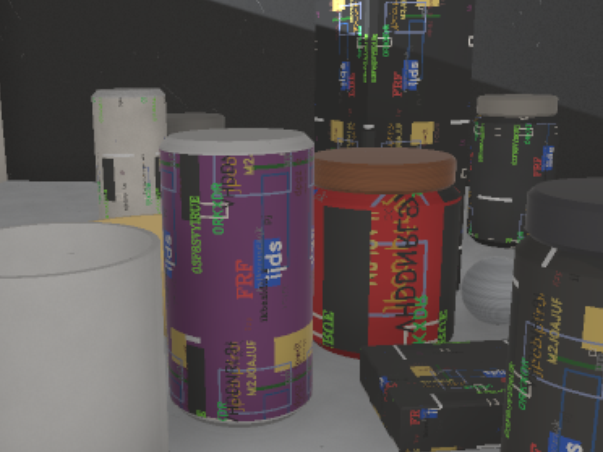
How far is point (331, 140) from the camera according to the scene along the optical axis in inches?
19.45

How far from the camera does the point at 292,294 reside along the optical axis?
306 millimetres

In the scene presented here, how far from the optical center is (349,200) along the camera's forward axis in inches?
14.48

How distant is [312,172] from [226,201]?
4.3cm

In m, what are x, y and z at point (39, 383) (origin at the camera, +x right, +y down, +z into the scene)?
(-0.084, 0.051, 0.230)

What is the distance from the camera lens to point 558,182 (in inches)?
9.81

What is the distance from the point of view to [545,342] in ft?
0.740

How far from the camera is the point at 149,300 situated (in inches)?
10.05

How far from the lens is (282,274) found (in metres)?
0.300

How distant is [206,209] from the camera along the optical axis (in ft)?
0.948

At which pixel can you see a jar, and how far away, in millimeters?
(384, 248), 366 millimeters

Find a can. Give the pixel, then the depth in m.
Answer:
[239, 272], 0.293 m

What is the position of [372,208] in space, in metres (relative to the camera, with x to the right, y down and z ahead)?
(0.034, -0.009, 0.362)

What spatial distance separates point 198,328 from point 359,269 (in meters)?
0.101

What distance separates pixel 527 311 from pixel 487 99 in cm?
40.1
